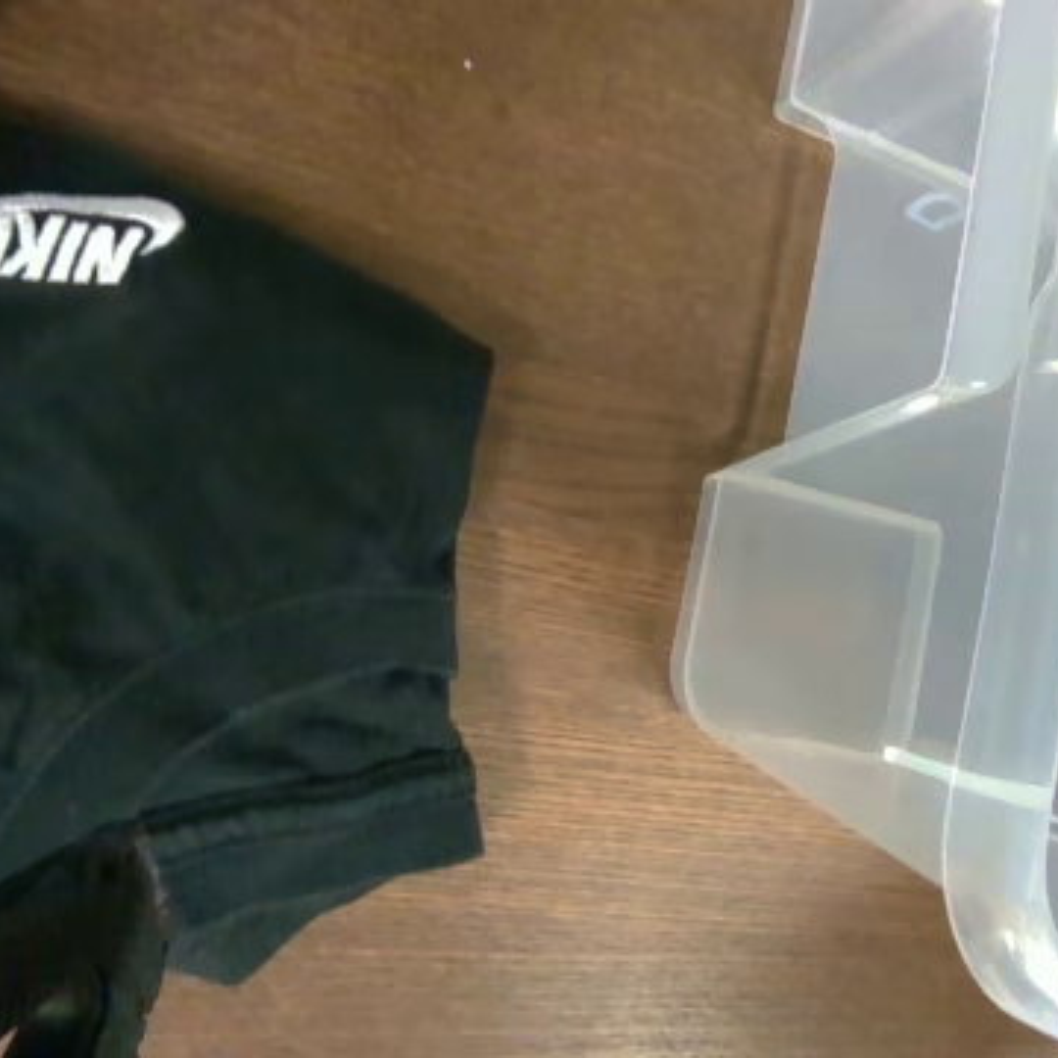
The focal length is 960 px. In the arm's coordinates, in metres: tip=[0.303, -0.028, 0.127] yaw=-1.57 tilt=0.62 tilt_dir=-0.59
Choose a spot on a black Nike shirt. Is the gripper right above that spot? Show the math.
Black Nike shirt: pixel (45, 559)
Going straight down, the gripper lands at: (424, 711)
Error right in the image ≈ -0.069 m
Error up in the image ≈ 0.031 m
Image right, in the arm's axes = (cos(yaw), sin(yaw)) = (cos(-1.57), sin(-1.57)) = (0.001, -1.000)
Image up, in the arm's axes = (-sin(yaw), cos(yaw)) = (1.000, 0.001)
Move = error right · image right + error up · image up = -0.069 · (0.001, -1.000) + 0.031 · (1.000, 0.001) = (0.031, 0.069) m
Goal = tip + move = (0.303, -0.028) + (0.031, 0.069) = (0.334, 0.041) m
Length of the move = √(0.031² + 0.069²) = 0.076 m
Lined up (within 0.02 m)? 0.076 ≥ 0.02, so no
